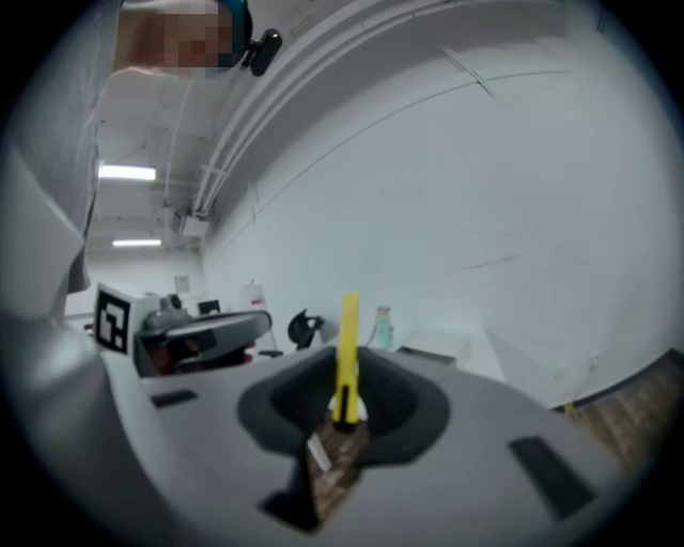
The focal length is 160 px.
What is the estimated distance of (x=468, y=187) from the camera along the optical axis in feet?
2.059

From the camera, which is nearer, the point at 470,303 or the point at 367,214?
the point at 470,303

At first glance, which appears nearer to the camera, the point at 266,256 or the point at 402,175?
the point at 402,175

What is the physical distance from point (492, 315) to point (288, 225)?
1572 mm

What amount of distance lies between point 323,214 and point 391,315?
2.745 ft

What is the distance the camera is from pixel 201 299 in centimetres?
385.8

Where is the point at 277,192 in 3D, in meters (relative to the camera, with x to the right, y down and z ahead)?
(-0.684, -0.746, 1.453)

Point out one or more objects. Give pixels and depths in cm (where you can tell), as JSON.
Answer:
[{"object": "box", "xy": [434, 344], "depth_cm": 50.9}, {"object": "yellow stick", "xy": [346, 353]}]

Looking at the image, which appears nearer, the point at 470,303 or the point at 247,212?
the point at 470,303

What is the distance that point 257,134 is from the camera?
112.8 centimetres

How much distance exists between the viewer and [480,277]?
0.636 meters

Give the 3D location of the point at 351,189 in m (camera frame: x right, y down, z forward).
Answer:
(0.035, -0.511, 0.995)

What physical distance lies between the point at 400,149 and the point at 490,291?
35.64 inches

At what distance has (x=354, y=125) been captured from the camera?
0.936 m

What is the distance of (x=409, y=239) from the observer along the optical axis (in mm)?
823

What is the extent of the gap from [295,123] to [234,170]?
166.9cm

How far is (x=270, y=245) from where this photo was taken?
155.3cm

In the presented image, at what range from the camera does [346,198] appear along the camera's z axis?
1.019 meters
